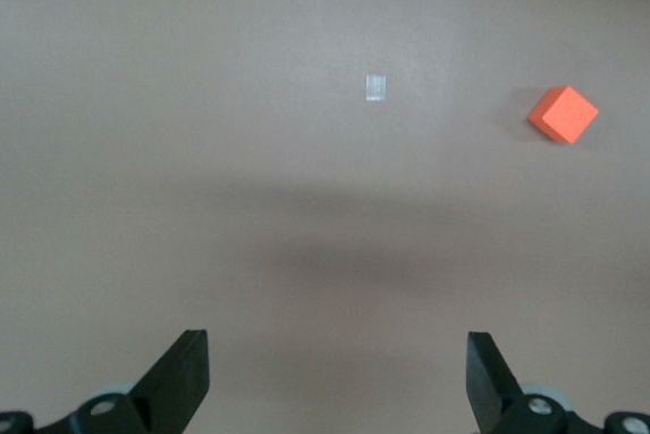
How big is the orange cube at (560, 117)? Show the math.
Physical size ~ 5.9 cm
Edges: (546, 135), (579, 94)
Size in the image = sqrt((579 - 546)**2 + (135 - 94)**2) = 53 px
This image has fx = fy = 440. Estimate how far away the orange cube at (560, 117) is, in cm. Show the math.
Depth = focal length * physical size / size in the image = 440 * 5.9 / 53 = 49.0 cm
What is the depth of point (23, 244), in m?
0.57
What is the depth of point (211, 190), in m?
0.57
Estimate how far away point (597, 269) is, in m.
0.59
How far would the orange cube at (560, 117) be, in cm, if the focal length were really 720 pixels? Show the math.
Depth = focal length * physical size / size in the image = 720 * 5.9 / 53 = 80.2 cm
